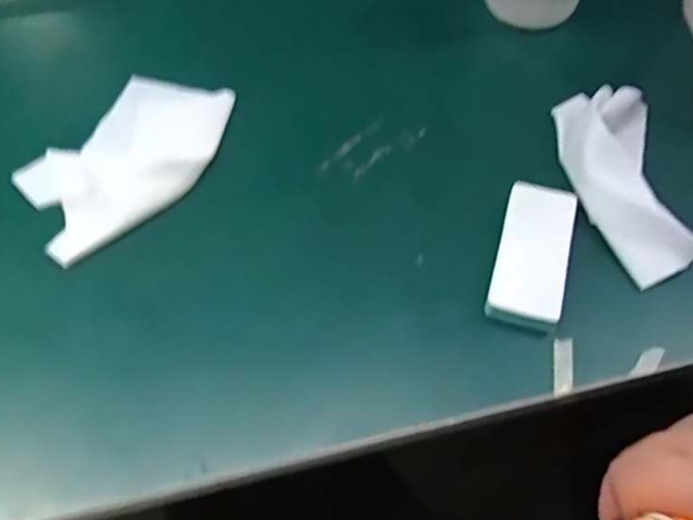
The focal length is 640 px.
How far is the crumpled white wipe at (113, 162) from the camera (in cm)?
44.2
